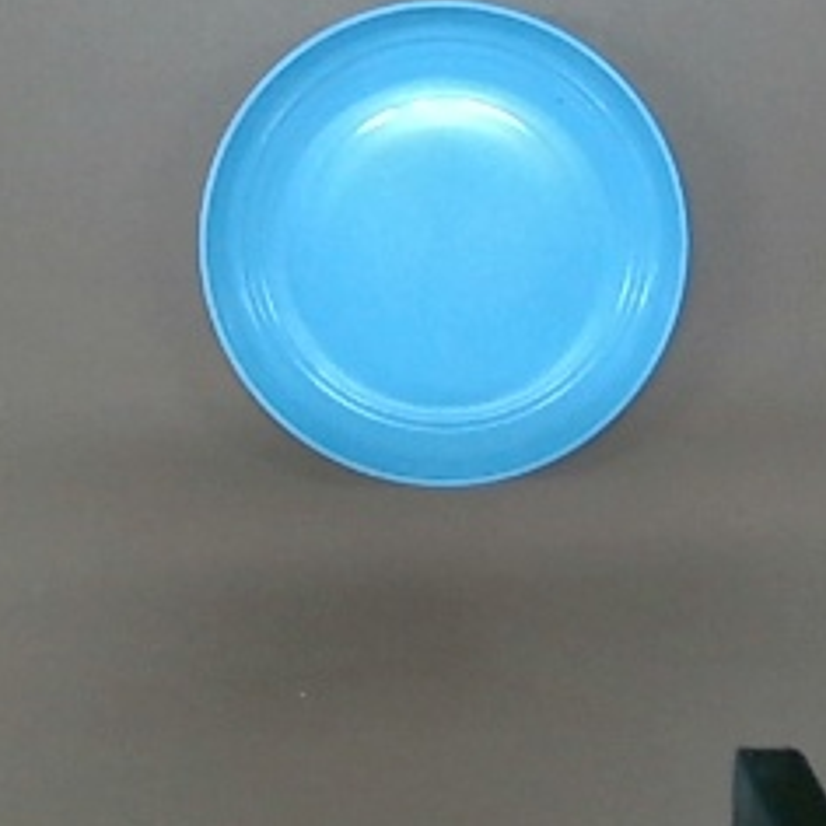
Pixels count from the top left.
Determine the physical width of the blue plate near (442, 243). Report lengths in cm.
19.6cm.

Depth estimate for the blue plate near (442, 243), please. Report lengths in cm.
56.6cm.

